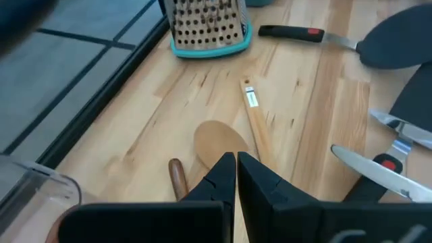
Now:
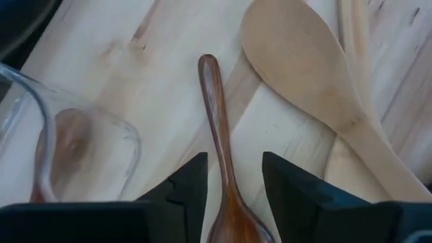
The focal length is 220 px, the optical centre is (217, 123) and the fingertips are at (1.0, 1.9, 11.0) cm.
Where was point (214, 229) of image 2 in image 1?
out of view
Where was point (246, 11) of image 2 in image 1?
[195, 133]
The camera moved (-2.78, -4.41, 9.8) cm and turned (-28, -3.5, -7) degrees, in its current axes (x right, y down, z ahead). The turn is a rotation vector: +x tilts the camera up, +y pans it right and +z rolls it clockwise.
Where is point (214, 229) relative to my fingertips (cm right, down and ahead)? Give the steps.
Same point in image 1: out of view, so can't triangulate
Depth ≈ 17.1 cm
Right of the camera = (x − centre x) × depth / focal length = (214 − 217) × 17.1 / 220 = -0.2 cm
Down from the camera = (y − centre y) × depth / focal length = (229 − 123) × 17.1 / 220 = 8.2 cm
From the fingertips = (right, down, depth) − fingertips = (-0.2, 8.2, 17.1) − (1.0, 1.9, 11.0) = (-1.2, 6.3, 6.1) cm
Would closing now pinch that exact spot? no
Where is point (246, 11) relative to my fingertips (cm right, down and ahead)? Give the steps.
Same point in image 1: (195, 133)
Lens distortion: small
Without the rotation = (195, 133) rotated by (28, 3.5, 7) degrees = (213, 17)
Disparity in x = 213 − 246 = -33 px
Pixels from centre = 213 − 217 = -4 px
Depth = (focal length × move right − pixels from centre × move ahead) / disparity = (220 × (-2.78) − (-4) × 9.8) / (-33) = (-611.6 − (-39.2)) / (-33) = -572.4 / (-33) = 17.3 cm
Right of the camera = (x − centre x) × depth / focal length = (246 − 217) × 17.3 / 220 = 2.3 cm
Down from the camera = (y − centre y) × depth / focal length = (11 − 123) × 17.3 / 220 = -8.8 cm
From the fingertips = (right, down, depth) − fingertips = (2.3, -8.8, 17.3) − (1.0, 1.9, 11.0) = (1.3, -10.7, 6.3) cm
Would closing now pinch that exact spot? no
